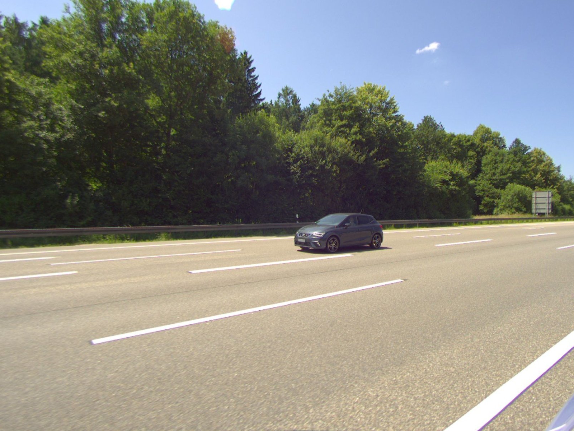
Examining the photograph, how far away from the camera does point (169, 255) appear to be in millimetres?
12261

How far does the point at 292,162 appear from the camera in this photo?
30.3m

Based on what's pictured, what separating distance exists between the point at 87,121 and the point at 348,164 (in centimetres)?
2091

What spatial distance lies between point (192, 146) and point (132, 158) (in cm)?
407

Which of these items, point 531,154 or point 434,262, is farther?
point 531,154

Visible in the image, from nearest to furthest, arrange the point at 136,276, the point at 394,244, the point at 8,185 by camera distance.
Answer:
the point at 136,276, the point at 394,244, the point at 8,185

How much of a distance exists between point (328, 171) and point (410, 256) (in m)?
20.2

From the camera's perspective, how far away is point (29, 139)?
67.4ft

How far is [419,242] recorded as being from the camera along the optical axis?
17.4m

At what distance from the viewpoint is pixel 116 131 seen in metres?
22.3

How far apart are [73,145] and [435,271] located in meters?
22.6

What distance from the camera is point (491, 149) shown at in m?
76.7

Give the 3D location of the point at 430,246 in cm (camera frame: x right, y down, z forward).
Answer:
(634, 130, 1540)

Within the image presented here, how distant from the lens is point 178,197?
81.7 ft

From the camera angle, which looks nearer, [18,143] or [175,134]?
[18,143]

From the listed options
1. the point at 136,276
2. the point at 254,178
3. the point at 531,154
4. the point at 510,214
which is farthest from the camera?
the point at 531,154

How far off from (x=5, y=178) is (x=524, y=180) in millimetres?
82858

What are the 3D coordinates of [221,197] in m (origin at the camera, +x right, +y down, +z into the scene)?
(-4.68, -1.29, 25.85)

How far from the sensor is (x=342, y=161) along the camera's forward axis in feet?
107

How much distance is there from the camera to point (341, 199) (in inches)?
1391

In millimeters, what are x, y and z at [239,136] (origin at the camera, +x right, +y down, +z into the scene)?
(-3377, -5474, 25833)

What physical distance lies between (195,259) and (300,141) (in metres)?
24.5

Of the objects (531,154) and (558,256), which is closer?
(558,256)
